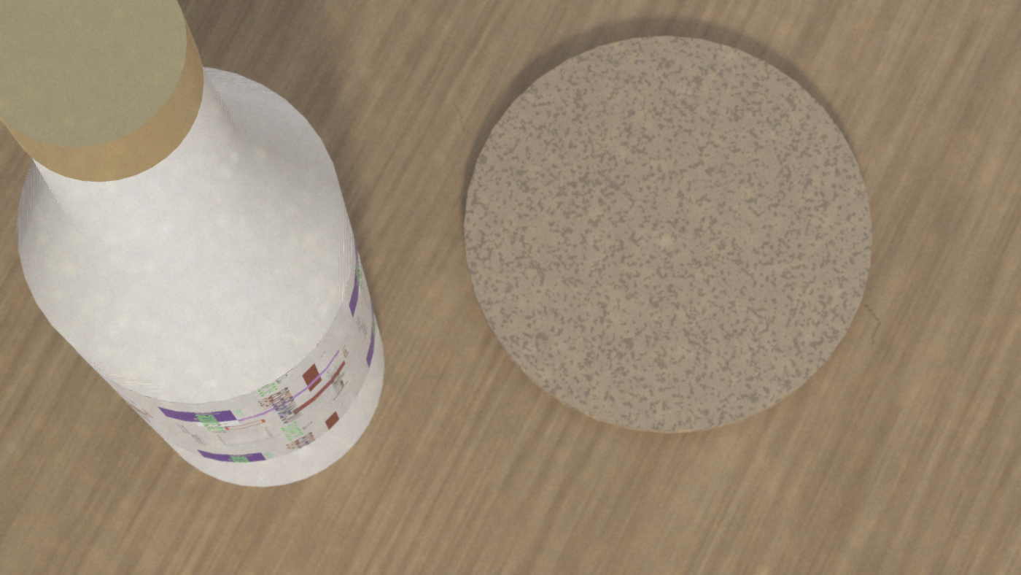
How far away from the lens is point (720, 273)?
516 mm

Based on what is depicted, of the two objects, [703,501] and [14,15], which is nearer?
[14,15]

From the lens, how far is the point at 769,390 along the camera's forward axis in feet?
1.671

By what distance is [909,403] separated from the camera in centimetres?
51.3

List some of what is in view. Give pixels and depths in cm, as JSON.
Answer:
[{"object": "bottle", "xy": [188, 239], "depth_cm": 33.9}]

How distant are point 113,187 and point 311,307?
0.074 metres

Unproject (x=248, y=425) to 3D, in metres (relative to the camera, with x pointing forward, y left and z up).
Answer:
(0.425, 0.054, -0.028)

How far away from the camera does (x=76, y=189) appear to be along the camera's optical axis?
31.1 cm

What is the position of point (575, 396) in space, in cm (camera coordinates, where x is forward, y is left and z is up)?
(50.9, -1.6, -2.7)

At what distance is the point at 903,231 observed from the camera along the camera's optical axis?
0.523 meters

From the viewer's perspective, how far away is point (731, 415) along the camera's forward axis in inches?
19.99

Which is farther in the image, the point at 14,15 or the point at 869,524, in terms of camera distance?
the point at 869,524

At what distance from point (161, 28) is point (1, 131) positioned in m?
0.252

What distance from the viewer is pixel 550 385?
50.9cm

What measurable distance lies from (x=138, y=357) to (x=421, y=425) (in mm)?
152

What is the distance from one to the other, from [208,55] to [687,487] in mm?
165

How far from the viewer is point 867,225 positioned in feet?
1.703

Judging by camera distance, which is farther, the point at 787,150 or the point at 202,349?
the point at 787,150
